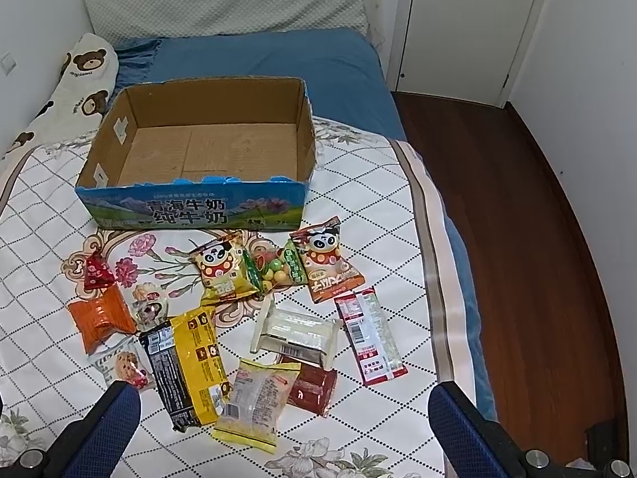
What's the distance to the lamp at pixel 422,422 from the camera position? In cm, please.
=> not in view
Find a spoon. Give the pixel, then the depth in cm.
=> no spoon in this image
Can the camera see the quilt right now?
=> yes
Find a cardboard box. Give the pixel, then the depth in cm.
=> 203,205, 48.3 cm
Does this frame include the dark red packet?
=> yes
